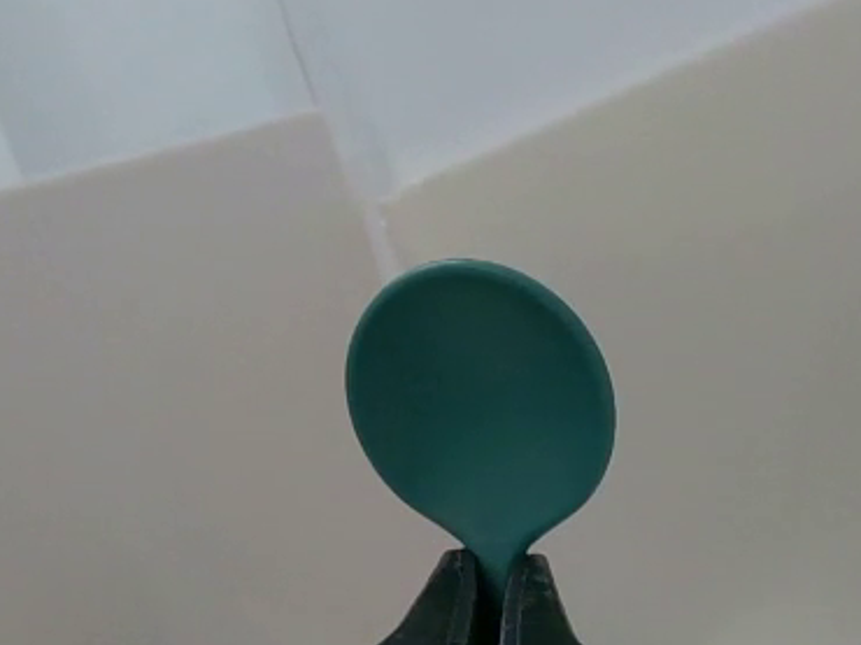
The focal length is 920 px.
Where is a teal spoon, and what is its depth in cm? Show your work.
Location: (480, 406)
Edge pixels: (382, 290), (578, 507)
Apparent size = √((578 − 382)² + (507 − 290)²) = 292 px
True size ≈ 4.4 cm
Depth = focal length × true size ÷ apparent size = 920 × 4.4 ÷ 292 = 13.9 cm
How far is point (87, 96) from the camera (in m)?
1.142
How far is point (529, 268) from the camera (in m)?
0.597
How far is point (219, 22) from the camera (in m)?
0.805
